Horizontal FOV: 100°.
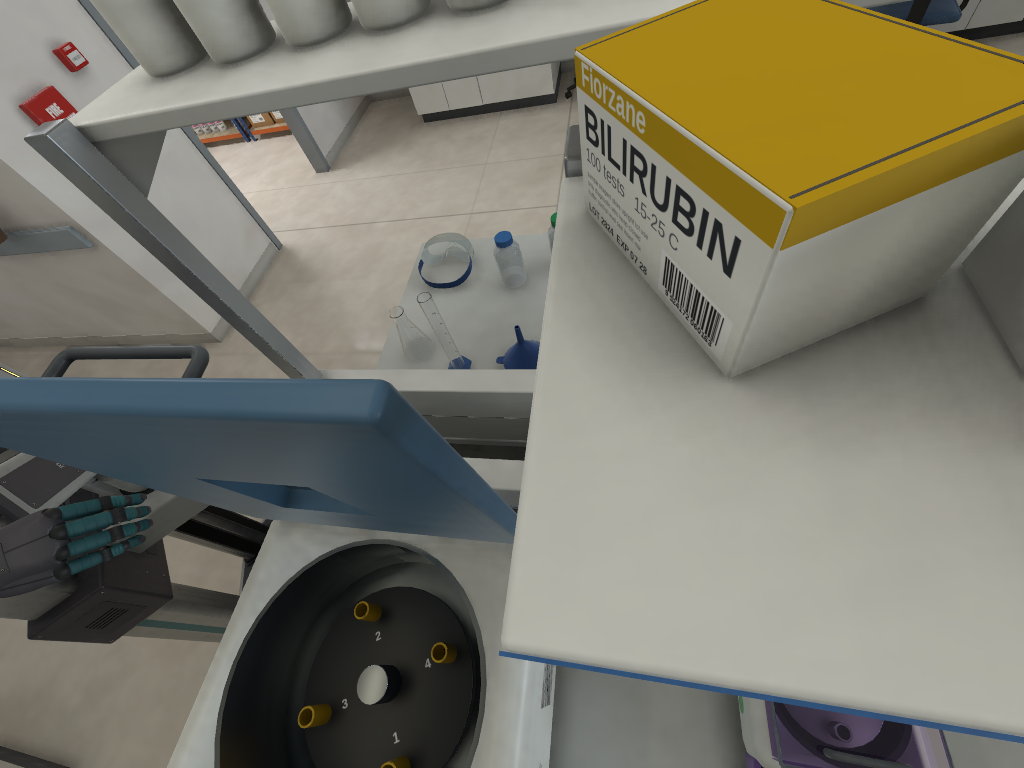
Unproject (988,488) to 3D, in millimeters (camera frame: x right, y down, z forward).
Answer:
(133, 29, 120)

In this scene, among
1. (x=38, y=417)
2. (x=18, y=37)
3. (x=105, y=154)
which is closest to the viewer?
(x=38, y=417)

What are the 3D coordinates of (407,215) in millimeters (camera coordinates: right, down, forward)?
(-759, -1224, 3134)

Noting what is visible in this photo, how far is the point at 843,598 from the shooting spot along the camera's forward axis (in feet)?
0.372

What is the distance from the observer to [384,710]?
0.587m

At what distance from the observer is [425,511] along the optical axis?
0.399 metres

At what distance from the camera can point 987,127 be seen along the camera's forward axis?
98mm

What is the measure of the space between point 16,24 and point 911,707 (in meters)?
3.204

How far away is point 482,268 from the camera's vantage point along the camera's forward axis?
1280 millimetres

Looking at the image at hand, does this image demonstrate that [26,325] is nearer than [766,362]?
No

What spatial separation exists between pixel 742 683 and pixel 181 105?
0.643 meters

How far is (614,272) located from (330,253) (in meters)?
3.288

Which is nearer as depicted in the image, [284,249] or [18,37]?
[18,37]

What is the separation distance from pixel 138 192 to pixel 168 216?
2.493 metres

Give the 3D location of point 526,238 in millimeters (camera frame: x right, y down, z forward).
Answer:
(44, -443, 1314)

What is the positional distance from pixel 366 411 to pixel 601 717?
0.704 meters

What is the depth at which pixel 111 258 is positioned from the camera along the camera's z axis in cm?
221.7

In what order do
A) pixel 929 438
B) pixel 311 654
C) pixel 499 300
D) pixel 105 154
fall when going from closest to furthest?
pixel 929 438
pixel 105 154
pixel 311 654
pixel 499 300

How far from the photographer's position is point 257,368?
8.419 feet

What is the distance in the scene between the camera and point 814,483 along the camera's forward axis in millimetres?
130

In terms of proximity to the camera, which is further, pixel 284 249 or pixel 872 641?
pixel 284 249

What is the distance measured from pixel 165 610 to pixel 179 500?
0.292 metres

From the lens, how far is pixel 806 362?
0.152 m
